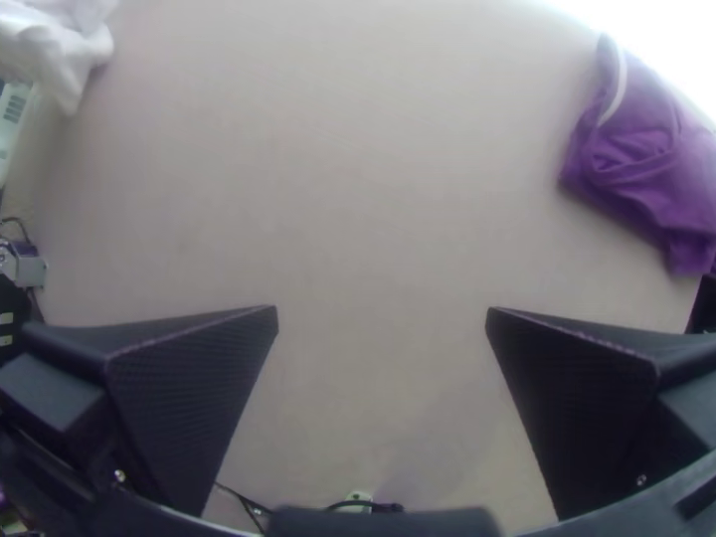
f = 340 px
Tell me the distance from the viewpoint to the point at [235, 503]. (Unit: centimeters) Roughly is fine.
38cm from the camera.
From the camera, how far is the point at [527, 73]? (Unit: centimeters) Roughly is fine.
About 29cm from the camera.
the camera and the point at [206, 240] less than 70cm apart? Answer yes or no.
Yes
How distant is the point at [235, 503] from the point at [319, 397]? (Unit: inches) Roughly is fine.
10in or so.
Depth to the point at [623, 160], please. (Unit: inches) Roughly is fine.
It's 10in away.
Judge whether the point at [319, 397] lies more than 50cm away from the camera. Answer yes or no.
No
